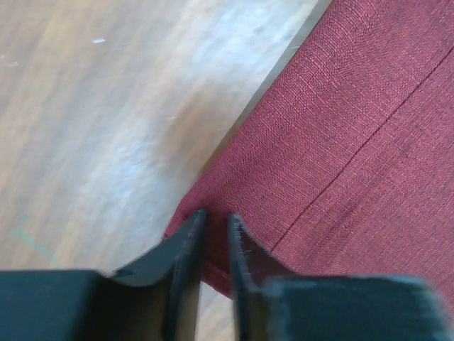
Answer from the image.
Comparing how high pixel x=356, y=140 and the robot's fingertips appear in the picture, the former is higher.
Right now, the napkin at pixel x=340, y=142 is 0.076 m from the gripper tips.
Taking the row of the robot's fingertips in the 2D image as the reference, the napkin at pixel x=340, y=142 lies above it.
